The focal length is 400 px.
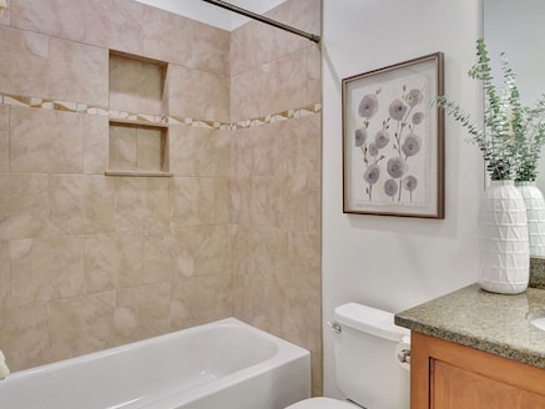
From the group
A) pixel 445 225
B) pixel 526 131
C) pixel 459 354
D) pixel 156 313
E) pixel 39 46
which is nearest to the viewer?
pixel 459 354

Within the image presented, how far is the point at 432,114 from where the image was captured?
1.56m

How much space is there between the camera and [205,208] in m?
2.56

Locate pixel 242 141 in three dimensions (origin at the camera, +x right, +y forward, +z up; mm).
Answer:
(-189, 2557, 405)

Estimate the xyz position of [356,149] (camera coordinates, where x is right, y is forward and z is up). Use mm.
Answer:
(399, 1872, 264)

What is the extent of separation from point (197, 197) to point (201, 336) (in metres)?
0.85

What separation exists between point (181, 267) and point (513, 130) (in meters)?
1.91

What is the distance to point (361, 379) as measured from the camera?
1.62 meters

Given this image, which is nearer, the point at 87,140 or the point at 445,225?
the point at 445,225

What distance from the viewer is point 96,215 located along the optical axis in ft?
7.08

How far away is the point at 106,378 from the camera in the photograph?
214 centimetres

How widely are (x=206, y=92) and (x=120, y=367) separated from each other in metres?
1.66

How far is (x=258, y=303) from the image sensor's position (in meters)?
2.47

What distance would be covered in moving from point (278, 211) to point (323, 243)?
1.22 ft

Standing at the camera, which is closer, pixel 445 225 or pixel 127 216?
pixel 445 225

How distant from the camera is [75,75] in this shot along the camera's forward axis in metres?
2.05

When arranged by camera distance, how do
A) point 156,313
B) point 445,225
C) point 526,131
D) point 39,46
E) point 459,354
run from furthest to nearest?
point 156,313 → point 39,46 → point 445,225 → point 526,131 → point 459,354

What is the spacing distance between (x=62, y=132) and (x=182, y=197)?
0.73 meters

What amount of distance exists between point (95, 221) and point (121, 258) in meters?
0.25

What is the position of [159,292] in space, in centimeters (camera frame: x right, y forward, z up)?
(-66, 238, -52)

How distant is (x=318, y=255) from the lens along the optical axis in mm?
2078

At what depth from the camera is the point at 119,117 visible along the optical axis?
222 cm

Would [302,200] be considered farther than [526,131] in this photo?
Yes
